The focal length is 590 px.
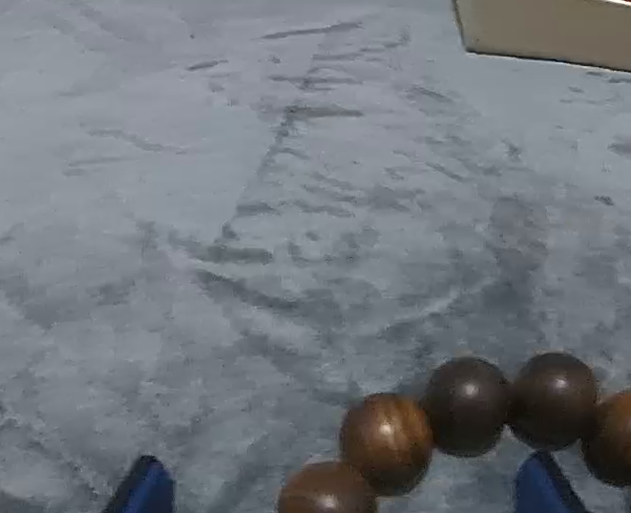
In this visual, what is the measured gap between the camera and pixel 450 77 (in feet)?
0.730

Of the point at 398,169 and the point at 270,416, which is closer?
the point at 270,416

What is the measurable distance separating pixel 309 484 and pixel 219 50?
0.204 meters

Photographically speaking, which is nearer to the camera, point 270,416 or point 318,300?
point 270,416

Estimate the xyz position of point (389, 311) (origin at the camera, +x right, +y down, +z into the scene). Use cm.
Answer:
(1.8, 1.3, 14.2)

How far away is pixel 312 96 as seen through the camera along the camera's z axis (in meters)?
0.216

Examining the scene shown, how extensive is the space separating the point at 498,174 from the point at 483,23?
3.62 inches

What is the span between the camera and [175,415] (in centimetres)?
12.5

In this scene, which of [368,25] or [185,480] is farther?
[368,25]

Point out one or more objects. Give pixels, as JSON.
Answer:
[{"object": "wooden bead bracelet", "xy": [467, 407]}]

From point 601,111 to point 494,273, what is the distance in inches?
4.13

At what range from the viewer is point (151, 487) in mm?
97

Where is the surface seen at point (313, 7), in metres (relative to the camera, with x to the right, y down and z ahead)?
(-0.002, -0.127, 0.281)

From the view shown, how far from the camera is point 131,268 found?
0.157 m

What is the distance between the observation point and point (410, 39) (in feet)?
0.818

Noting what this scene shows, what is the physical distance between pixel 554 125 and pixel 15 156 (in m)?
0.200

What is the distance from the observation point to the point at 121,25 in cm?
28.2

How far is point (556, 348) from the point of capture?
132 millimetres
